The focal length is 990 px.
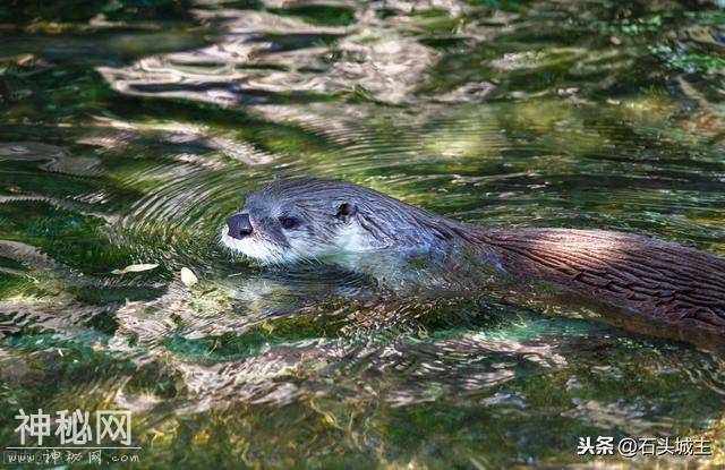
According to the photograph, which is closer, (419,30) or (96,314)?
(96,314)

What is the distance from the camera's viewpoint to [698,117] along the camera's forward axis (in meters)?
6.78

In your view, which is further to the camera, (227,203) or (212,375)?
(227,203)

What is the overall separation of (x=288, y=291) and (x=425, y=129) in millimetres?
2404

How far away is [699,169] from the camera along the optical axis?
587 centimetres

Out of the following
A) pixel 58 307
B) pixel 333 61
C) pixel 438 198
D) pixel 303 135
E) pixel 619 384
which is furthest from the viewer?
pixel 333 61

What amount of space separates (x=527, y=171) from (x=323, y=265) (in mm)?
1578

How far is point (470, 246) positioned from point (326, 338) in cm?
104

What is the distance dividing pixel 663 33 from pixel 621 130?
7.33 feet

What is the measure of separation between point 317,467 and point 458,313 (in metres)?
1.34

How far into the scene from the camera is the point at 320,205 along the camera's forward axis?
16.3 feet

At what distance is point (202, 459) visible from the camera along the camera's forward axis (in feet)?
11.1

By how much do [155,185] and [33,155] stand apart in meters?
0.92

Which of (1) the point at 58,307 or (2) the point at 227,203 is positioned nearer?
(1) the point at 58,307

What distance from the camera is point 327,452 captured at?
3.40m

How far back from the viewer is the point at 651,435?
3.43 meters

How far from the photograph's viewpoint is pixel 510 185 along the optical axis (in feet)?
19.0

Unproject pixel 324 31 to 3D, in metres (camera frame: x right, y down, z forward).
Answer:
(-0.33, -1.79, 8.73)

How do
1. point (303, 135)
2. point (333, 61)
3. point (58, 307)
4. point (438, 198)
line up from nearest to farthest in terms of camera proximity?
point (58, 307) < point (438, 198) < point (303, 135) < point (333, 61)

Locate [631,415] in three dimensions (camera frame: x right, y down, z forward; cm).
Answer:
(96, 64, 354)

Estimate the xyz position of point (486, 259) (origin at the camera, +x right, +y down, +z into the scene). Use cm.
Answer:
(59, 12, 476)

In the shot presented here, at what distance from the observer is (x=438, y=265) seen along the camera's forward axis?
15.9 feet

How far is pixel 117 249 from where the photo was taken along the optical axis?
5.10 metres
